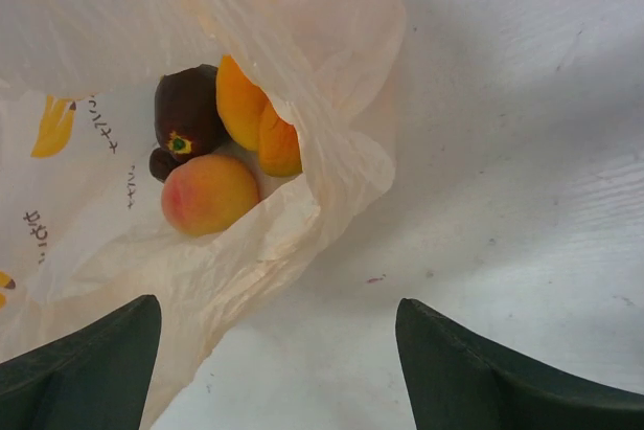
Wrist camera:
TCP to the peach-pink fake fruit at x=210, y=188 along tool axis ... 18.7 centimeters
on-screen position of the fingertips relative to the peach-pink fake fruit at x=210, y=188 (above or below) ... below
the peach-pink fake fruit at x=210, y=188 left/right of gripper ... left
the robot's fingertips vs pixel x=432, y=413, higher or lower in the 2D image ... higher
